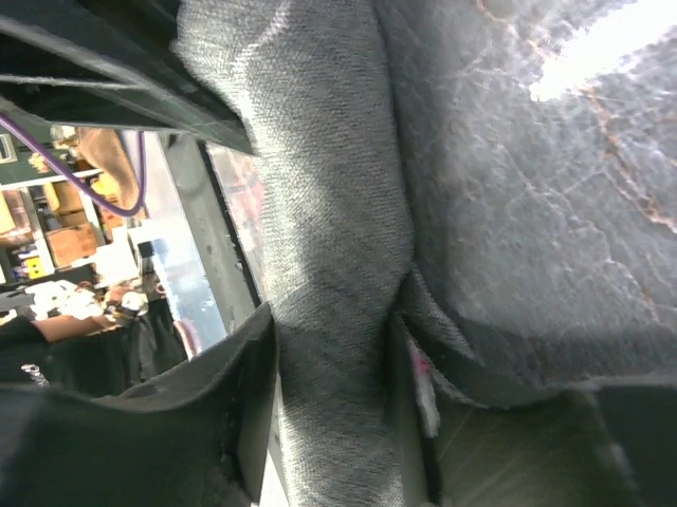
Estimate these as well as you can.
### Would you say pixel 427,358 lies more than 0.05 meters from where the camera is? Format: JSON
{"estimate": true}

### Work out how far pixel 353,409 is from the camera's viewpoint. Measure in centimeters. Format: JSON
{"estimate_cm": 12.3}

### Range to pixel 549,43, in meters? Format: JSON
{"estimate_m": 0.081}

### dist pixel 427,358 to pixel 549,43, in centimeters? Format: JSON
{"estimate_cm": 7.0}

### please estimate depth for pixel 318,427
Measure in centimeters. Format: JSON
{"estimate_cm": 12.3}

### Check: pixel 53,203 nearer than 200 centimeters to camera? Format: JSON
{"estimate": false}

